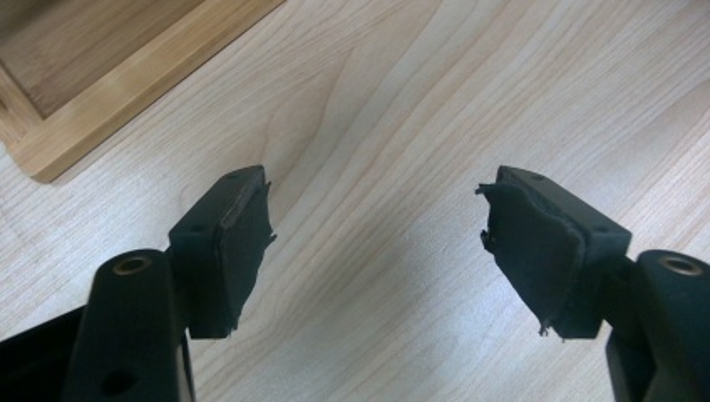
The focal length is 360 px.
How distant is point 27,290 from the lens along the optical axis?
6.46 inches

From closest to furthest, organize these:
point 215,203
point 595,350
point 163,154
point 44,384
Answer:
1. point 44,384
2. point 215,203
3. point 595,350
4. point 163,154

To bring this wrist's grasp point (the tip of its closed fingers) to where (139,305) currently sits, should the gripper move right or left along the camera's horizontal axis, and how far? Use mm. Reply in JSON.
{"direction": "left", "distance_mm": 41}

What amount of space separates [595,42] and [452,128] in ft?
0.291

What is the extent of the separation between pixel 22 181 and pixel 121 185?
1.91 inches

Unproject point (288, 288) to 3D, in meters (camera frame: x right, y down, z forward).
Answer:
(-0.030, 0.039, 0.163)

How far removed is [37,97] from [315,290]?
0.551 feet

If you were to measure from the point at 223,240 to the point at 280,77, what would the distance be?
130 millimetres

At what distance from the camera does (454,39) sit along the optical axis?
0.186 m

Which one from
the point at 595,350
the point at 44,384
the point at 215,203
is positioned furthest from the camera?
the point at 595,350

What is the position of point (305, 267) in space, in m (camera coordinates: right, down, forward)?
(-0.022, 0.030, 0.164)

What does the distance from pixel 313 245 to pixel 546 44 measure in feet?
0.510

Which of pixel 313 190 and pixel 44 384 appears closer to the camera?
pixel 44 384

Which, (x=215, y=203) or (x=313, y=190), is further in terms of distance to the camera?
(x=313, y=190)

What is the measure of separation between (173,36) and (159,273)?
0.510 feet

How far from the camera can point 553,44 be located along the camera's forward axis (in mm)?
185

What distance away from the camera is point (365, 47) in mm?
186

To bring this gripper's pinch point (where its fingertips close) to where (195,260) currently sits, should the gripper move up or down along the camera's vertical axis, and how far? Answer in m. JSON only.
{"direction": "down", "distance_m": 0.017}

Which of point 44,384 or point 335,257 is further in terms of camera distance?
point 335,257

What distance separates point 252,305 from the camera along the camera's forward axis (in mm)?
161

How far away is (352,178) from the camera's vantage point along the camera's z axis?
17.2cm

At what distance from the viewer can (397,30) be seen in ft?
0.616

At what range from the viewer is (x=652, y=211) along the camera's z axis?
167mm

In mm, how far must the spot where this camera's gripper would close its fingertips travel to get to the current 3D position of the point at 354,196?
63

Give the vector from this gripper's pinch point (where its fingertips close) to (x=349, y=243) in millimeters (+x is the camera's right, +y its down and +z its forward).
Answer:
(-8, 24, 58)

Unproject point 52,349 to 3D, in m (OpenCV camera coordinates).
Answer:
(-0.052, 0.026, 0.062)

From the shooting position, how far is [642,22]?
0.612ft
